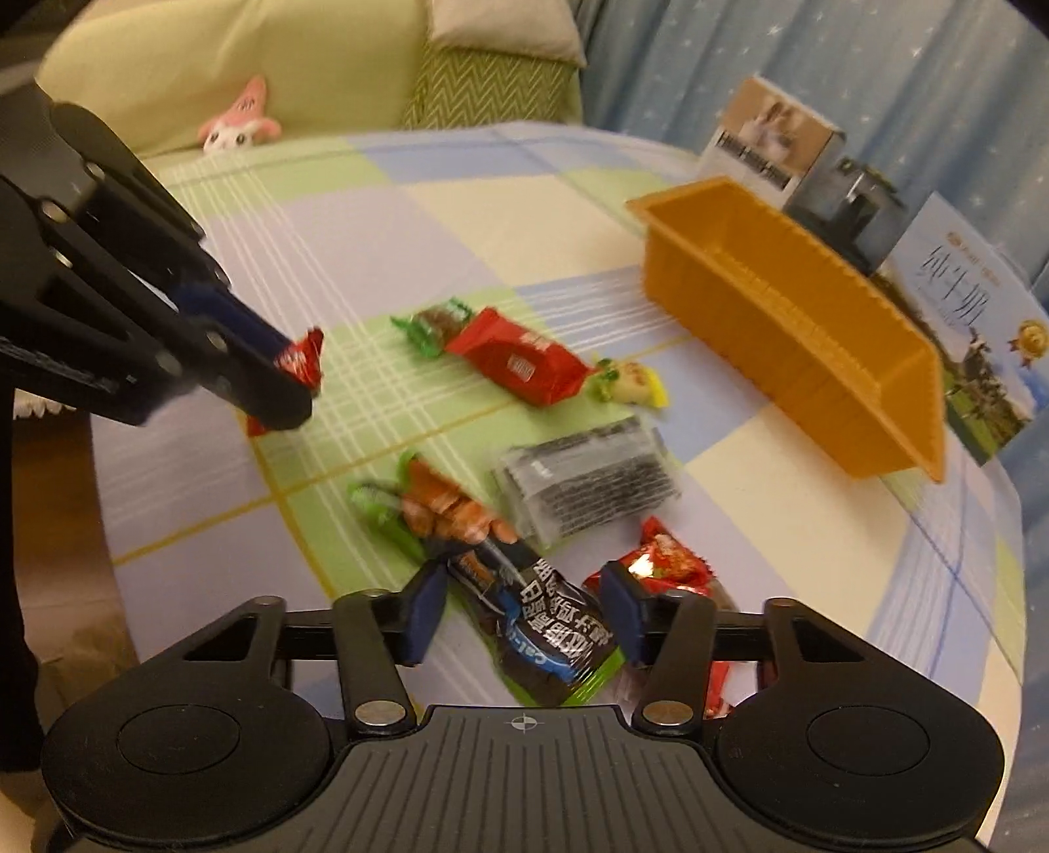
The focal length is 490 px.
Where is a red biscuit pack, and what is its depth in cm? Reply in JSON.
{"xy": [518, 359], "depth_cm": 21.6}
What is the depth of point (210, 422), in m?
0.17
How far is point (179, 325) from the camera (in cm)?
9.8
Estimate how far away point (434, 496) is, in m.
0.17
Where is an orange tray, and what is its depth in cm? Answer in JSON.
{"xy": [806, 350], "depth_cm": 24.0}
